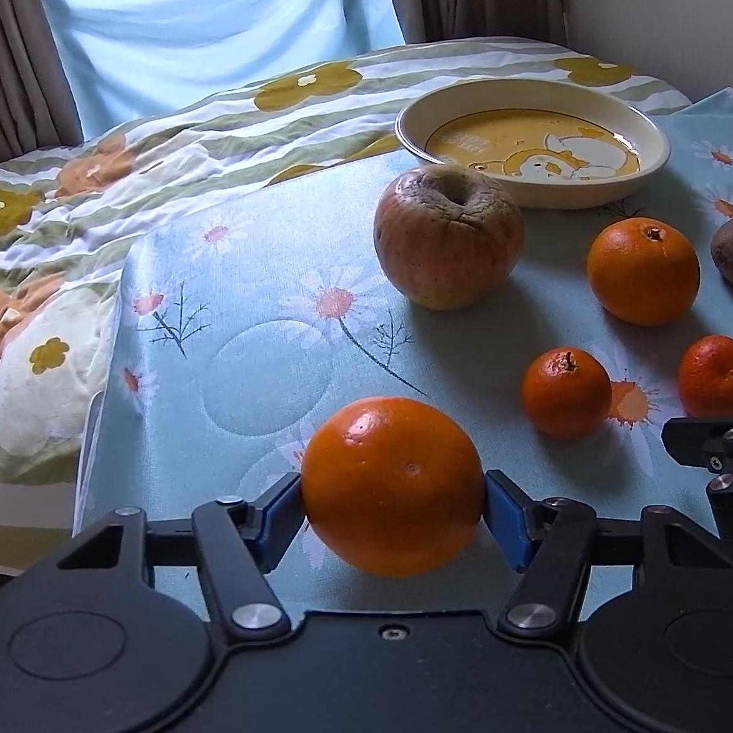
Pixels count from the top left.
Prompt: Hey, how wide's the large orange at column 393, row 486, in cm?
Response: 5.3 centimetres

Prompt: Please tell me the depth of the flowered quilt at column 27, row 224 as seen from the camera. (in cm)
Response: 77.2 centimetres

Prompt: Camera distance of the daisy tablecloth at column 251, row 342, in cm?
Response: 23.9 centimetres

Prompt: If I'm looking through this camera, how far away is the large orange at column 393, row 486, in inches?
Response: 4.9 inches

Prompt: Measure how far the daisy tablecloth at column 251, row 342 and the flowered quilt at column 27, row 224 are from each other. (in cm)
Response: 98.5 centimetres

